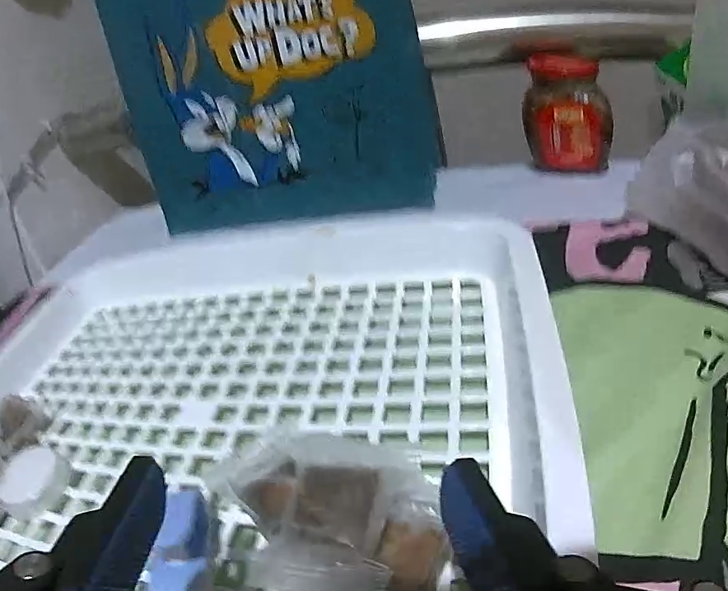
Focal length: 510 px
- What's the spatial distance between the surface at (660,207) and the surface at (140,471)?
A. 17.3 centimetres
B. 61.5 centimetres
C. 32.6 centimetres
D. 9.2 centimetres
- C.
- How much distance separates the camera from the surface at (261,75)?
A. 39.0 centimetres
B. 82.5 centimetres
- A.
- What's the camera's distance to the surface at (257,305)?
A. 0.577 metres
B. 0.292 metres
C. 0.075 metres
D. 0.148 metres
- B.
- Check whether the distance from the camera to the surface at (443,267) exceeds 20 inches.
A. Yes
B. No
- B.
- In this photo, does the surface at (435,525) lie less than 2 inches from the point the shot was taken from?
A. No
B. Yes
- A.
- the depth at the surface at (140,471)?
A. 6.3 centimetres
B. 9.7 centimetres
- B.
